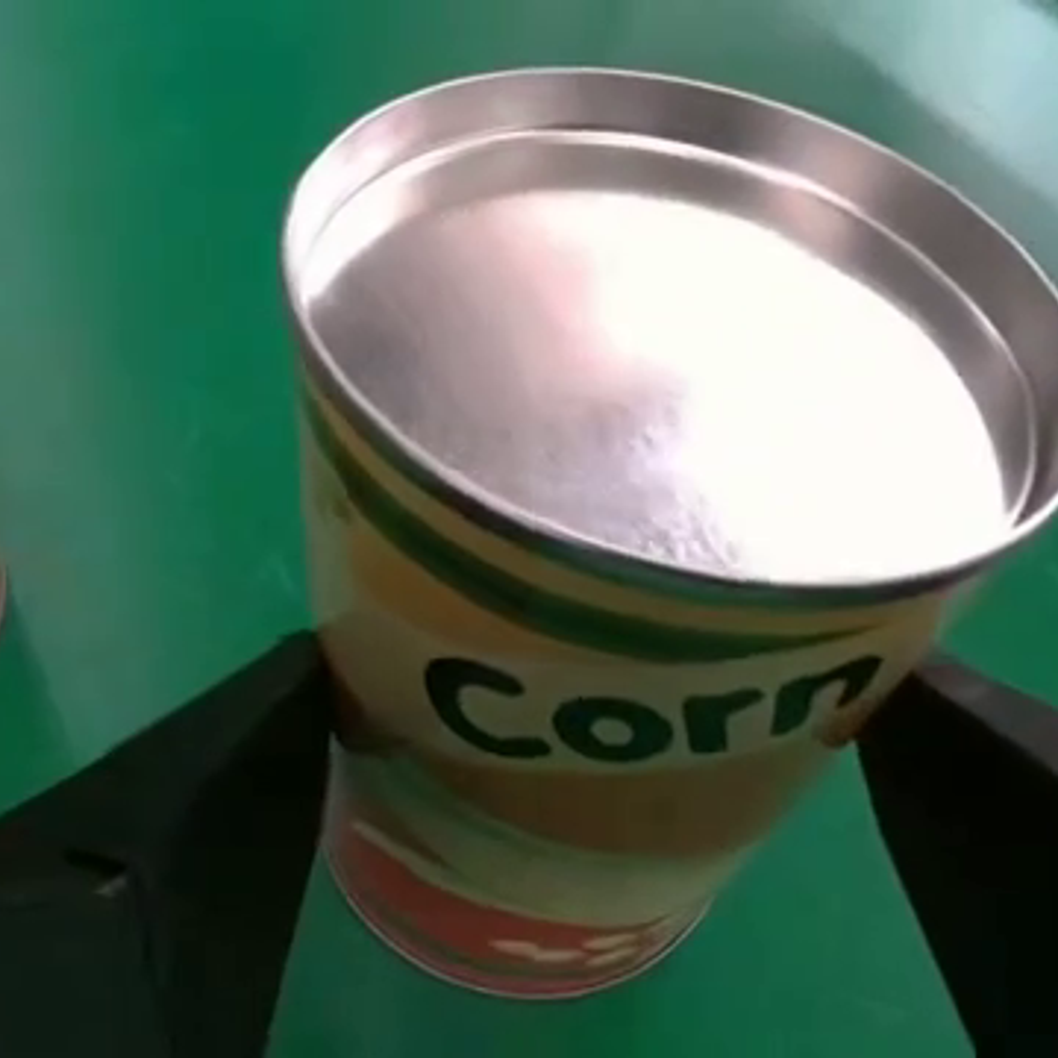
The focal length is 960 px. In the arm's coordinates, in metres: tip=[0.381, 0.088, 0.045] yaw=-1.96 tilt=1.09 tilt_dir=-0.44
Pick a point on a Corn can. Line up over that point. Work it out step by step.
Corn can: pixel (683, 383)
Where the gripper would land: (619, 683)
Offset right in the picture ≈ -0.002 m
Offset up in the picture ≈ 0.004 m
Picture right, in the arm's axes = (cos(yaw), sin(yaw)) = (cos(-1.96), sin(-1.96)) = (-0.379, -0.925)
Picture up, in the arm's axes = (-sin(yaw), cos(yaw)) = (0.925, -0.379)
Move = offset right * picture right + offset up * picture up = -0.002 * (-0.379, -0.925) + 0.004 * (0.925, -0.379) = (0.004, 0.000) m
Goal = tip + move = (0.381, 0.088) + (0.004, 0.000) = (0.385, 0.088) m
Length of the move = sqrt(0.004^2 + 0.000^2) = 0.004 m
Lined up already (within 0.02 m)? 0.004 < 0.02, so yes
